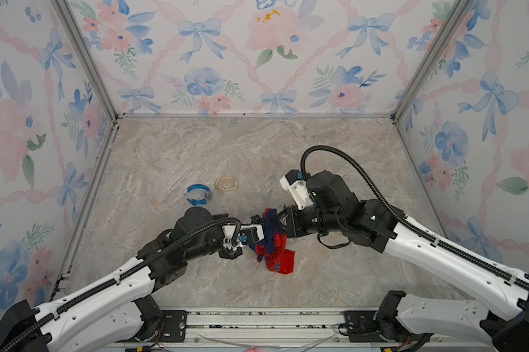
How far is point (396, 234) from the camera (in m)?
0.497
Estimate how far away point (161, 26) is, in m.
0.974
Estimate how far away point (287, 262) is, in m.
0.858
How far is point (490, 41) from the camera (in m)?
0.820
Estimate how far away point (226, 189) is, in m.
1.012
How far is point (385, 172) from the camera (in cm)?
106.8
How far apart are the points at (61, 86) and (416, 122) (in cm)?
127.9
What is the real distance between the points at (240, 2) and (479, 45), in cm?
70.3
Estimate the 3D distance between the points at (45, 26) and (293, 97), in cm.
87.3
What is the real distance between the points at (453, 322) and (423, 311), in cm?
6.5
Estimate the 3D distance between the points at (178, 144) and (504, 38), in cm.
104.0
